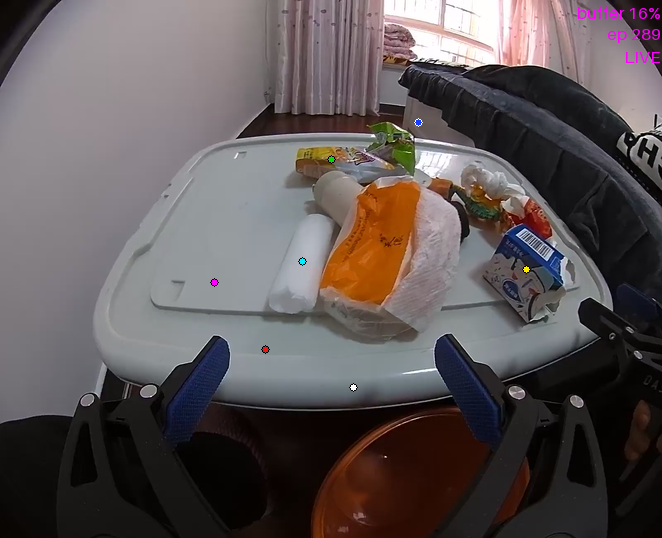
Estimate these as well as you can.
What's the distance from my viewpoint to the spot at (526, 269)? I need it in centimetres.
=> 17.4 cm
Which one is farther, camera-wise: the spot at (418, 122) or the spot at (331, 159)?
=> the spot at (418, 122)
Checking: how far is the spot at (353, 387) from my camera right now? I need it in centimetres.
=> 15.6 cm
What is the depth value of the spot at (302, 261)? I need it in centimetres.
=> 20.4 cm
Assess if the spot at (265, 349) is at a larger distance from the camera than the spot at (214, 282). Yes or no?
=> no
